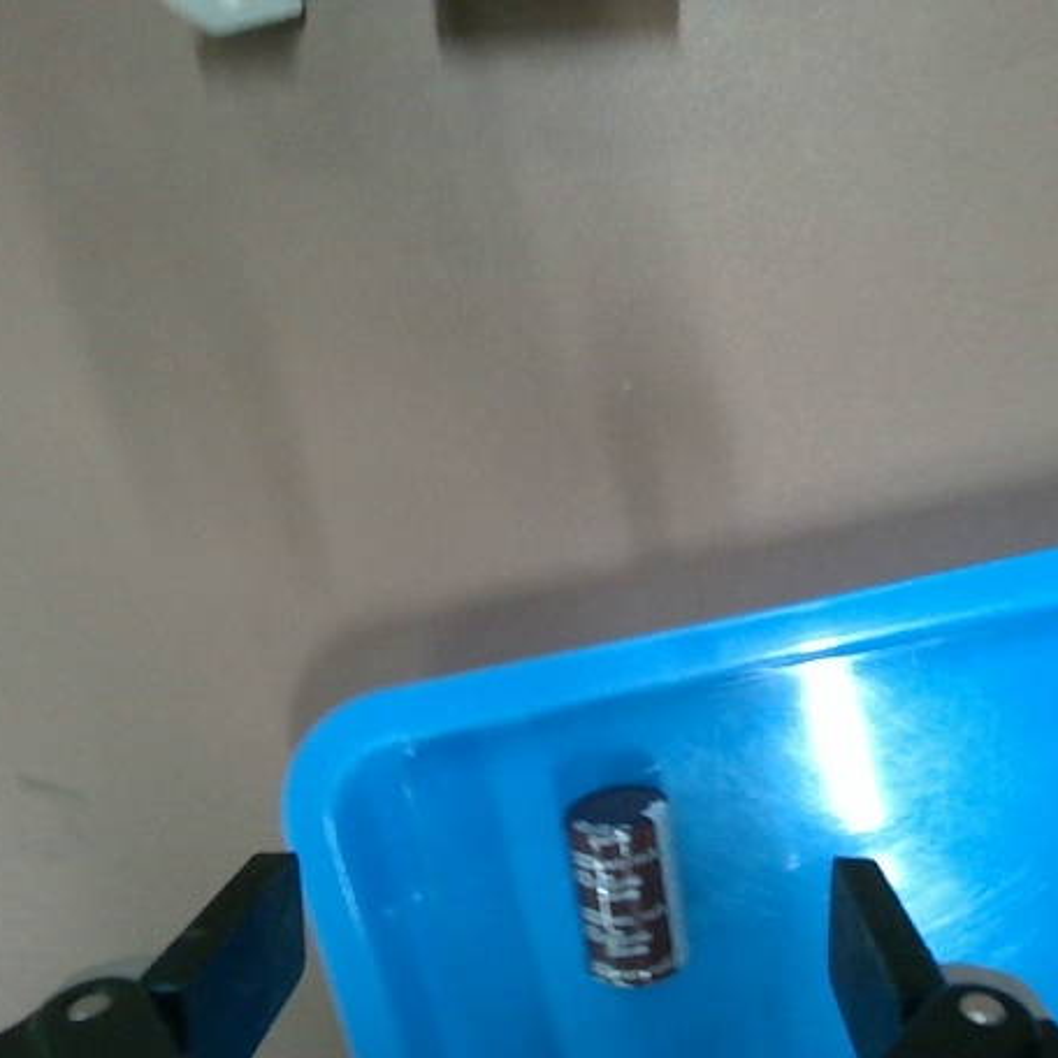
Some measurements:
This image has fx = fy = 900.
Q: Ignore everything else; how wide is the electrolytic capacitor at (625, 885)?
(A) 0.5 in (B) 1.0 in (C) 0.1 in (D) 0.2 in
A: (B) 1.0 in
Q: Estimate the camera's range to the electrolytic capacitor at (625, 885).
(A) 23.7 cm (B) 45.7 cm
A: (A) 23.7 cm
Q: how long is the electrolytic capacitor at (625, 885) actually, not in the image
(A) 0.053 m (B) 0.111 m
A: (A) 0.053 m
